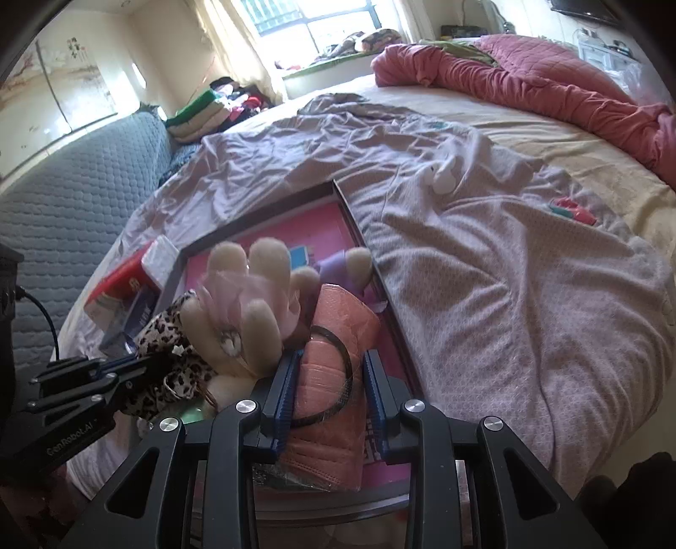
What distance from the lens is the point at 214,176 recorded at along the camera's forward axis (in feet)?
1.855

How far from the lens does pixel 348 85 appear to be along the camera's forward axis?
119.1 cm

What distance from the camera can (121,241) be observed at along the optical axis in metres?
0.565

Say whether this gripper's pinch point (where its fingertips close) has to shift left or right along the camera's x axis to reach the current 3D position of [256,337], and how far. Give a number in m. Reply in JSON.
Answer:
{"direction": "left", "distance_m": 0.033}

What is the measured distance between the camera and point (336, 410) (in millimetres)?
100

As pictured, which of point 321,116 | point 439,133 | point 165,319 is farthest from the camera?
point 321,116

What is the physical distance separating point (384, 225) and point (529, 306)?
0.152 metres

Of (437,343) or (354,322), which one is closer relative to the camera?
(354,322)

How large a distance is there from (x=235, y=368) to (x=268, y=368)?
0.067 feet

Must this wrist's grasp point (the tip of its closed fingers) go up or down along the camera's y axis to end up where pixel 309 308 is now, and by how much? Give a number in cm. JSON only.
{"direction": "up", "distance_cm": 2.7}

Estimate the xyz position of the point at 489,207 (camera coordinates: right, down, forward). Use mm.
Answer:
(139, -73, 194)

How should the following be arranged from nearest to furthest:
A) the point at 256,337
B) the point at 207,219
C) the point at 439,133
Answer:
the point at 256,337, the point at 439,133, the point at 207,219

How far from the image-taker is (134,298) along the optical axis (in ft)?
0.791

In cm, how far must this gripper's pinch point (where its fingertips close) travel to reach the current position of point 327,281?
4.4

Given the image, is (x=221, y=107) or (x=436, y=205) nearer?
(x=436, y=205)

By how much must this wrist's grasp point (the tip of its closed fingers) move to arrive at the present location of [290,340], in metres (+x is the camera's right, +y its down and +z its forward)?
(-0.021, -0.013, -0.011)

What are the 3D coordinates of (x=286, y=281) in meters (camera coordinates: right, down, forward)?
(-0.023, -0.004, 0.126)

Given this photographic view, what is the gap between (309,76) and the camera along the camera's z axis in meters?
2.100

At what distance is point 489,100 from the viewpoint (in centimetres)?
46.5

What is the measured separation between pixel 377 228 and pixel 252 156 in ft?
1.747

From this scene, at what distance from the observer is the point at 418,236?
8.27 inches

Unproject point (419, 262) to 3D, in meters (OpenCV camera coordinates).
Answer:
(0.065, -0.020, 0.190)

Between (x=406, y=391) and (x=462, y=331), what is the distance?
8.8 centimetres

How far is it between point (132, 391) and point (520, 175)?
1.328 feet

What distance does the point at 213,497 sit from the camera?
41 mm

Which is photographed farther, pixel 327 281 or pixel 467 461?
pixel 327 281

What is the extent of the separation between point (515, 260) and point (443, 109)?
1.783 ft
